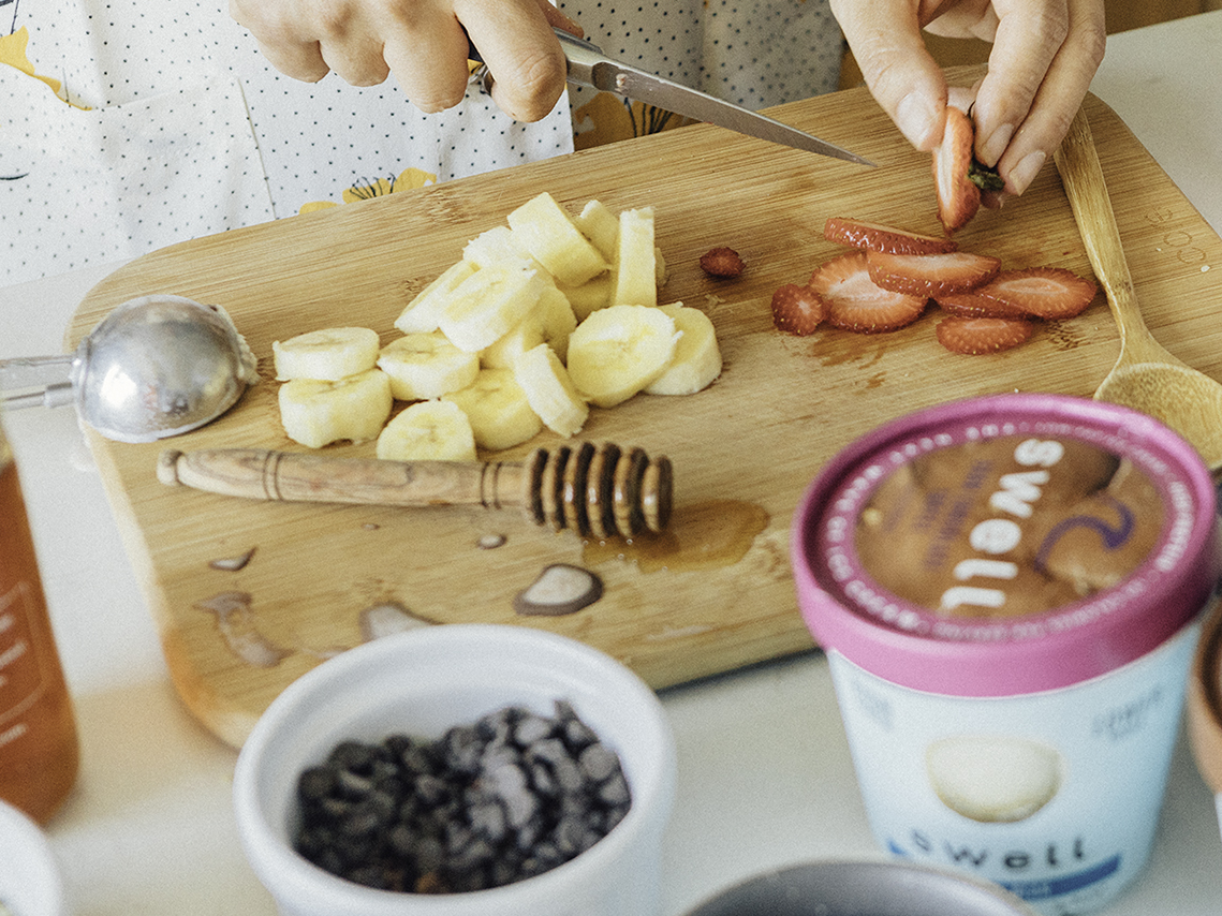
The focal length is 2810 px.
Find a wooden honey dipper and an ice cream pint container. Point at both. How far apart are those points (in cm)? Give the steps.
Wooden honey dipper: at (494, 486), depth ≈ 79.5 cm
Ice cream pint container: at (1012, 631), depth ≈ 63.6 cm
Difference in the image plane ≈ 14.3 cm
Depth difference = 79.5 - 63.6 = 15.9 cm
Total distance = √(difference in the image plane² + depth difference²) = √(14.3² + 15.9²) = 21.4 cm
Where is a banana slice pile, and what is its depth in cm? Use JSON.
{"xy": [505, 343], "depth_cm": 86.1}
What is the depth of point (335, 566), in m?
0.80
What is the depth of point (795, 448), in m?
0.84
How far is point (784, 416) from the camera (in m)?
0.85
